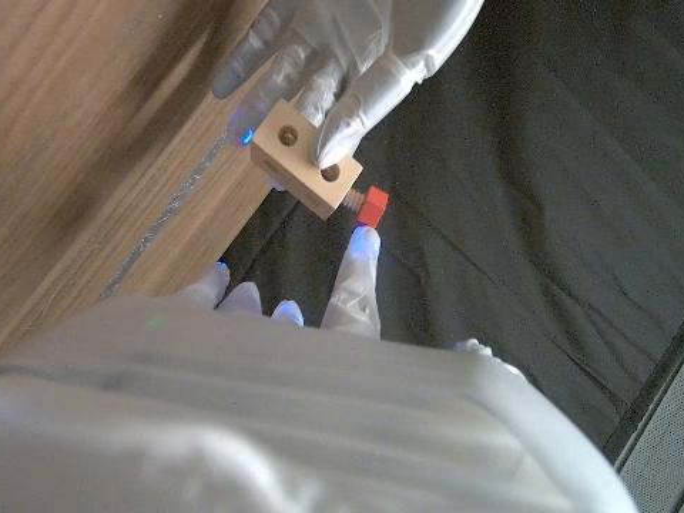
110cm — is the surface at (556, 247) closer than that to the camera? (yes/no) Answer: yes
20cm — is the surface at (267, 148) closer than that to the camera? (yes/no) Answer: yes
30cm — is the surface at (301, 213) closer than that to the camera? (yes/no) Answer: no
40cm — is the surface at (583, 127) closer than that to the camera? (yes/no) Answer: no
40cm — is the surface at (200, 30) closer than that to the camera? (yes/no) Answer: yes
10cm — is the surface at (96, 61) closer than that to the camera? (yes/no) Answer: no
